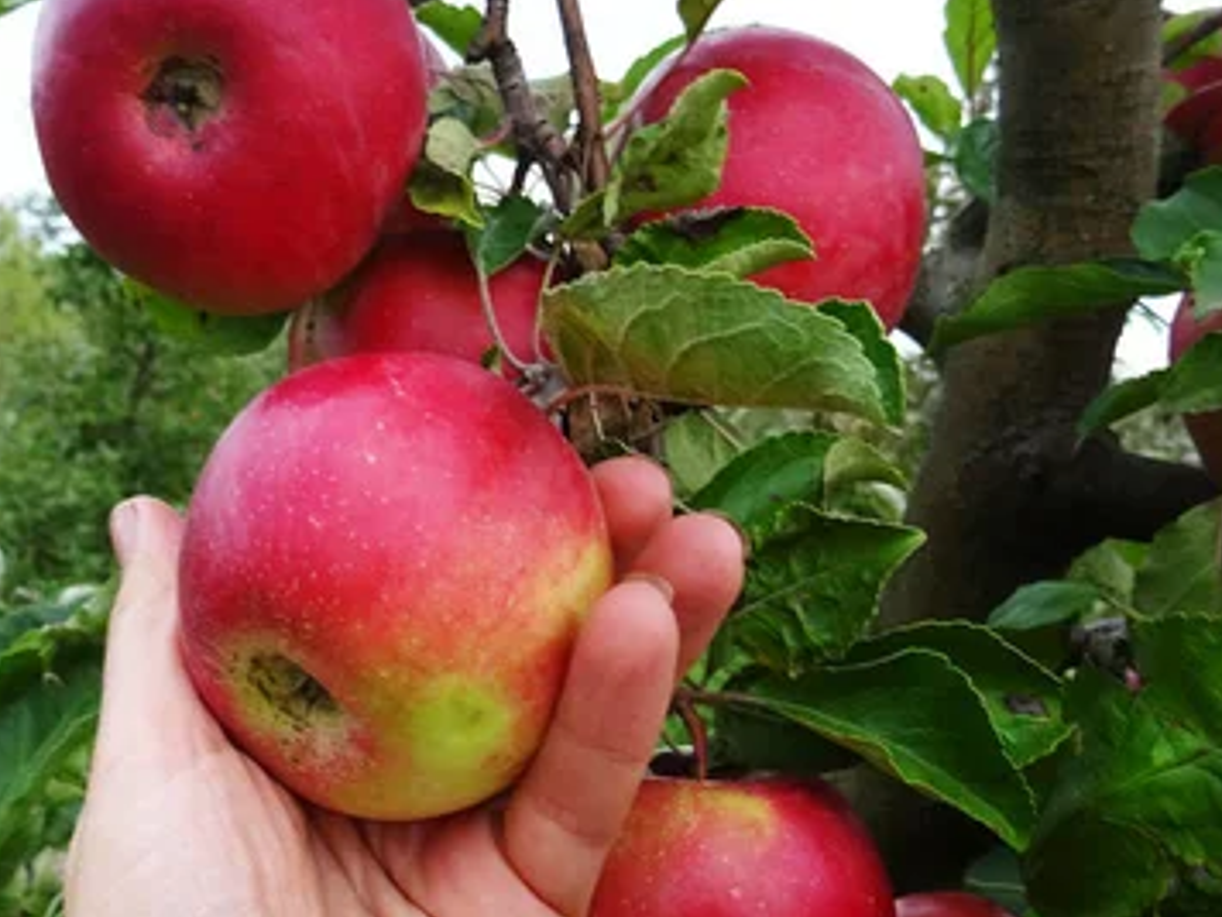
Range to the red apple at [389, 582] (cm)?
37.7 cm
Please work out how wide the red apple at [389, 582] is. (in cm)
7.5 cm
